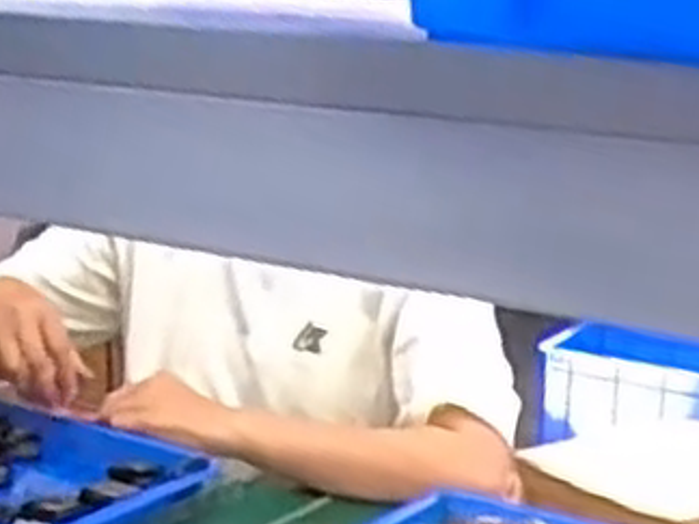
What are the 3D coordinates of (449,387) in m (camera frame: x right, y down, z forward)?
(0.081, 0.102, 1.197)

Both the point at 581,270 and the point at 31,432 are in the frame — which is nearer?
the point at 581,270

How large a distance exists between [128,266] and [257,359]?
0.510 ft

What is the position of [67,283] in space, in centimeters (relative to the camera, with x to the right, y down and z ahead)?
(-26.4, 2.0, 135.1)

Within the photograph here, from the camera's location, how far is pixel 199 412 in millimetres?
1158

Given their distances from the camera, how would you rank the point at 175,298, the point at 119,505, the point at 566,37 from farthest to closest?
the point at 175,298
the point at 119,505
the point at 566,37

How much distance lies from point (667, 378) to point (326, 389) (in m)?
1.643

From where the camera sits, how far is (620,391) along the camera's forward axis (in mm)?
2780

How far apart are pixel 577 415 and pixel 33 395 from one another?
1.760 metres

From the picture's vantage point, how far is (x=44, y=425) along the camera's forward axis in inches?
46.62

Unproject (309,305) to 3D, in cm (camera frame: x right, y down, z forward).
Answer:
(-3.5, 3.8, 126.9)

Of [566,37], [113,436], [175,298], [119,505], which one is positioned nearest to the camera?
[566,37]

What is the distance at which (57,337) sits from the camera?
1172mm

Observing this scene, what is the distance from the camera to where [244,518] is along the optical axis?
43.96 inches

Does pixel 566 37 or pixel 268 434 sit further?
pixel 268 434

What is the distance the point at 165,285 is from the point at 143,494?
1.023 ft

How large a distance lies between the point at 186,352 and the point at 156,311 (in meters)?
0.048

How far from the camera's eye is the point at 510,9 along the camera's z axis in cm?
30.2

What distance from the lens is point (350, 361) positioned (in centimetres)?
126.5

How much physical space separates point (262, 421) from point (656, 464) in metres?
1.618

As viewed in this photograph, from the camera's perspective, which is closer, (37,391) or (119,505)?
(119,505)

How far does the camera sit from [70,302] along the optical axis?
135.6cm

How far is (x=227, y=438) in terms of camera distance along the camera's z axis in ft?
3.801
